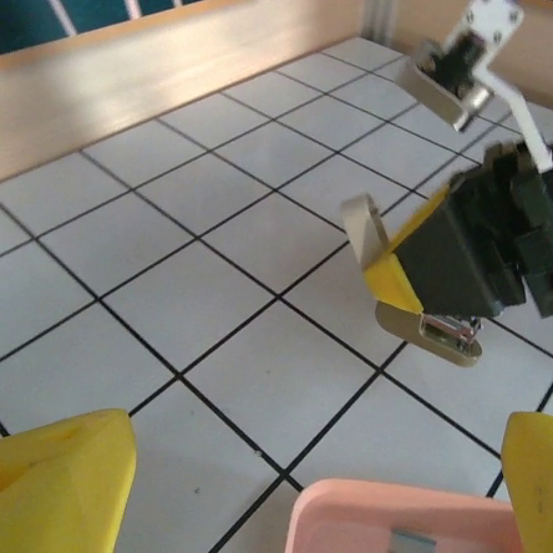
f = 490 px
> Depth estimate for the stapler at (436, 329), please. (in centimetres) Format: JSON
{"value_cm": 26.7}
> Would the pink tray at (351, 518) remain out ahead of the end effector after it moves 5.2 cm forward? Format: JSON
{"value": true}
> Camera view: the pink tray at (351, 518) left or right of the gripper? Format: JSON
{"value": "right"}
> Tell me whether the pink tray at (351, 518) is above or below the gripper axis in the wrist view, and how far. (in centimetres) Format: JSON Use signs: + is up.
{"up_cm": -18.1}
